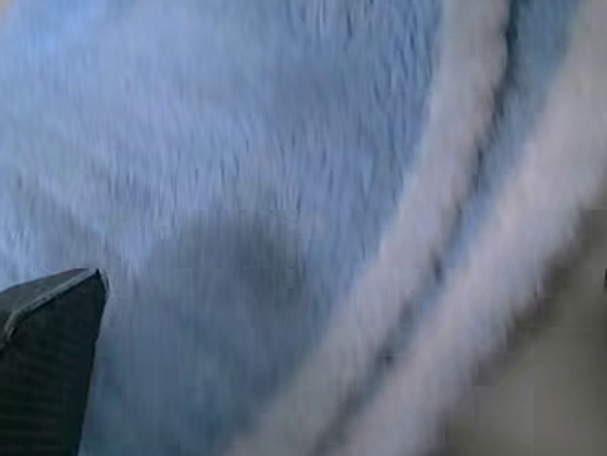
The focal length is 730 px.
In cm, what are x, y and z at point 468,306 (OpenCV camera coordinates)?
(2.1, 1.0, 9.3)

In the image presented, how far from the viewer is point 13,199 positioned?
0.492 feet

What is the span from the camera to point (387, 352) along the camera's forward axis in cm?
9.4

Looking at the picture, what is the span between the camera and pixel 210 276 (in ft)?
0.369

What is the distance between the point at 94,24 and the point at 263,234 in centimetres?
7.7

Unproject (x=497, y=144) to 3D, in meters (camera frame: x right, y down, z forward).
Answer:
(0.024, -0.011, 0.092)

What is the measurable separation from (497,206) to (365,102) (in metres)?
0.024

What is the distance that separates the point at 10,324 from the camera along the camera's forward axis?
7.3cm

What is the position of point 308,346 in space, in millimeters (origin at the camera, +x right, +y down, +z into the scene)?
(1, 16, 98)

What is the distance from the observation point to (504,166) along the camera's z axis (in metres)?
0.092

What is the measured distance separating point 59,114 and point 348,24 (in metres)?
0.074

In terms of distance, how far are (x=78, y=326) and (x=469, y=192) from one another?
5.2 cm

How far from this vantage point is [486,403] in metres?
0.093

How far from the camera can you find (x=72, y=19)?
0.538 ft

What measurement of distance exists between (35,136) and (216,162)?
56 millimetres

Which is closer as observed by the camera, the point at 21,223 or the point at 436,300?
the point at 436,300

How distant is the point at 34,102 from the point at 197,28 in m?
0.050

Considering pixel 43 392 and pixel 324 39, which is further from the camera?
pixel 324 39

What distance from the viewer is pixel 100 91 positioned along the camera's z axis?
0.147 meters

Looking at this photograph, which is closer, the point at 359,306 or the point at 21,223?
the point at 359,306

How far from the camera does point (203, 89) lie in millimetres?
128
